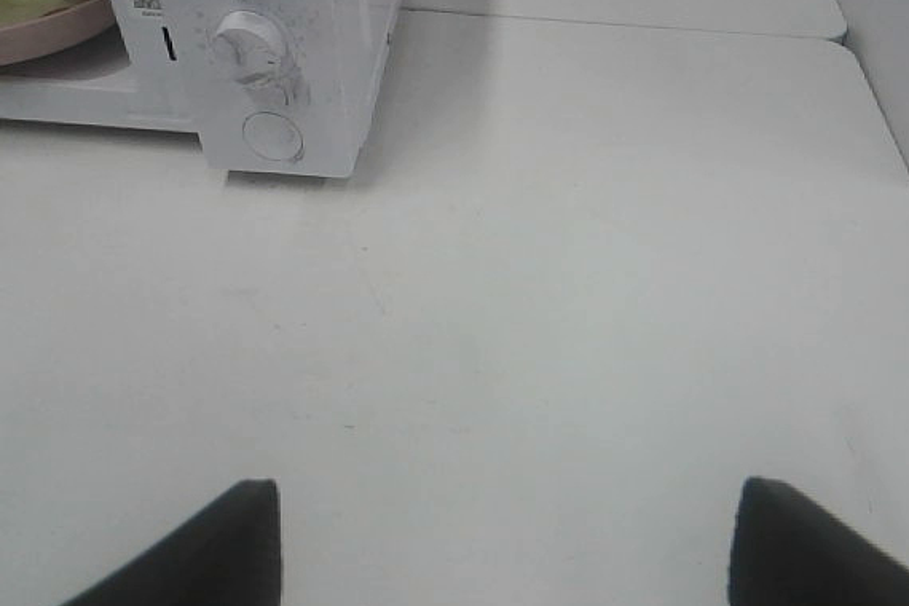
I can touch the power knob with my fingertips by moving 0.131 m to the left, 0.061 m up and 0.355 m forward.
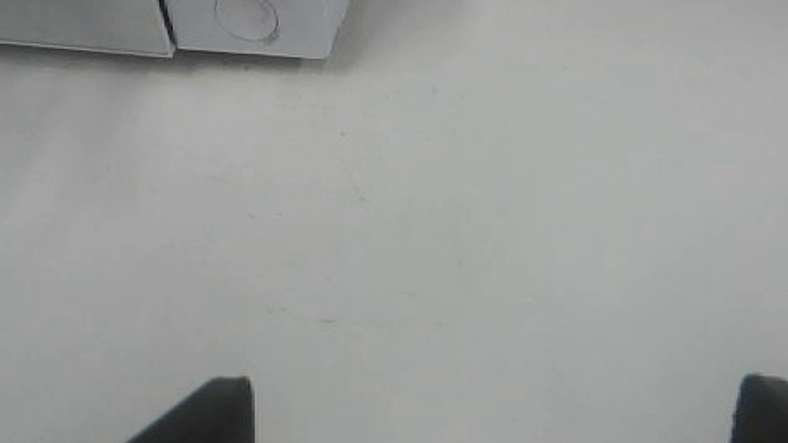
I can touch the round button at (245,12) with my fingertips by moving 0.137 m to the left, 0.010 m up and 0.402 m forward.
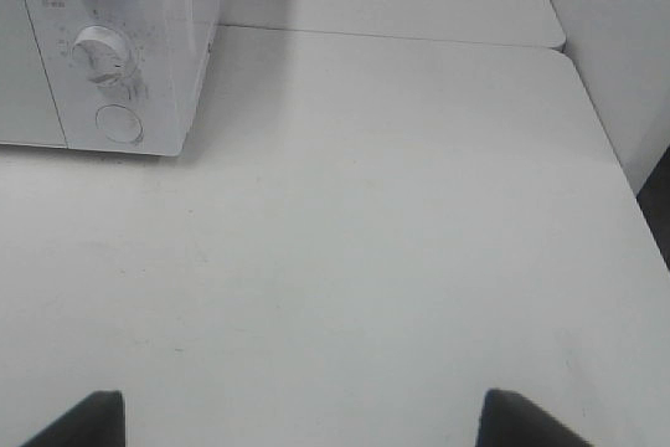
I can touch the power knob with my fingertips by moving 0.130 m to the left, 0.063 m up and 0.352 m forward.
